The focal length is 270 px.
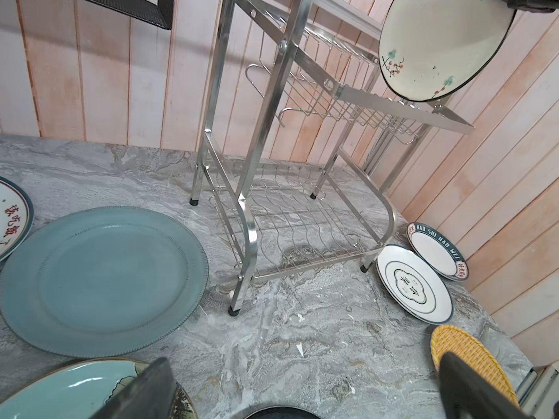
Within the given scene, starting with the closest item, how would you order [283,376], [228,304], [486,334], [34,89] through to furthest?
[283,376]
[228,304]
[34,89]
[486,334]

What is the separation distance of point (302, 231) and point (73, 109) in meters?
0.491

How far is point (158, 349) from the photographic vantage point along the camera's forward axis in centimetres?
34.5

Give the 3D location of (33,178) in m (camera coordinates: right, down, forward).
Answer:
(-0.384, -0.045, 0.463)

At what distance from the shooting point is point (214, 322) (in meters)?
0.388

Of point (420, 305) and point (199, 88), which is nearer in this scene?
point (420, 305)

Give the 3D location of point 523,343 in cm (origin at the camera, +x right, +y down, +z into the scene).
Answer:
(62.9, 32.4, 62.0)

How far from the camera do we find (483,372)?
1.534 ft

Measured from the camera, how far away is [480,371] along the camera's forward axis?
0.469 m

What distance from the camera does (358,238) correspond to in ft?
2.152

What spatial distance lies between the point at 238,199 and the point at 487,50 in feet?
1.260

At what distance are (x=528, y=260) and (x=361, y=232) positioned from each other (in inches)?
16.72

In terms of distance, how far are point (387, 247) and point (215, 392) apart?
475 millimetres

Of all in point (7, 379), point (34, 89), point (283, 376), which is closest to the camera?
point (7, 379)

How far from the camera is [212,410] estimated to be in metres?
0.314

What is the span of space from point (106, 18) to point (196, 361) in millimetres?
533

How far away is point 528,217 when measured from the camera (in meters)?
0.614

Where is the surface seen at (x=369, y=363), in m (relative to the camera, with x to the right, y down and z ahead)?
(0.148, 0.236, 0.418)

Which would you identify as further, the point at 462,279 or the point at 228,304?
the point at 462,279

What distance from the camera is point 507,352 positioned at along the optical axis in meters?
0.546

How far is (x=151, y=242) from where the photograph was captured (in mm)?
444

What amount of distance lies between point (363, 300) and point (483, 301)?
456 mm

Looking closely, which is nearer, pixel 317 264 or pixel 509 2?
pixel 509 2
